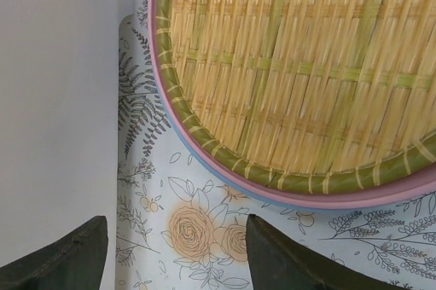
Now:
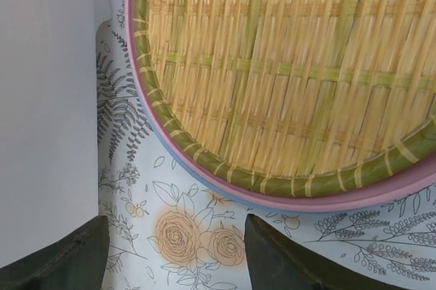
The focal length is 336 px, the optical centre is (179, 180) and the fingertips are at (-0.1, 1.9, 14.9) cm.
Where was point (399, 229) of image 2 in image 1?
[414, 229]
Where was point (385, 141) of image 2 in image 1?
[404, 140]
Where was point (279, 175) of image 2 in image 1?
[297, 172]
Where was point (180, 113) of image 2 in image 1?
[199, 109]
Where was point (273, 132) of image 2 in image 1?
[292, 130]
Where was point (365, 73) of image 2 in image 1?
[385, 73]
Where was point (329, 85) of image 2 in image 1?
[349, 85]
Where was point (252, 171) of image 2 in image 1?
[270, 167]
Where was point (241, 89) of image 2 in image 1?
[261, 88]
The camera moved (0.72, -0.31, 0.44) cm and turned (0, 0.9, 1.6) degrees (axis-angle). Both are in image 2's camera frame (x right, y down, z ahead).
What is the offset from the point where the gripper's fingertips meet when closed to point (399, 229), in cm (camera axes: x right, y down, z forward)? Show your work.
Same point in image 1: (414, 229)
Lens distortion: small
With the camera's turn undone = (414, 229) rotated by (0, -0.9, -1.6) degrees = (407, 222)
Shift in x = 407 - 399 = 8 px, too small to triangulate
Estimated depth ≈ 16.7 cm
Right of the camera ≈ 11.1 cm
Down from the camera ≈ 2.5 cm
Offset = (right, down, depth) - fingertips = (11.1, 2.5, 16.7) - (-0.1, 1.9, 14.9) = (11.2, 0.6, 1.8) cm
Is that point where the fingertips would close? no
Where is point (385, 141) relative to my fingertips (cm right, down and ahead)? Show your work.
Same point in image 1: (404, 140)
Lens distortion: small
With the camera's turn undone = (404, 140) rotated by (0, -0.9, -1.6) degrees = (395, 134)
Shift in x = 395 - 385 = 10 px
Pixels from centre = 395 - 179 = 216 px
Depth = (focal length · move right - pixels from centre · move ahead) / shift = (336 · 0.72 - 216 · 0.44) / 10 = (241.92 - 95.04) / 10 = 146.88 / 10 = 14.7 cm
Right of the camera = (x - centre x) · depth / focal length = (385 - 179) · 14.7 / 336 = 9.0 cm
Down from the camera = (y - centre y) · depth / focal length = (141 - 180) · 14.7 / 336 = -1.7 cm
Offset = (right, down, depth) - fingertips = (9.0, -1.7, 14.7) - (-0.1, 1.9, 14.9) = (9.1, -3.6, -0.2) cm
Is that point where the fingertips would close? no
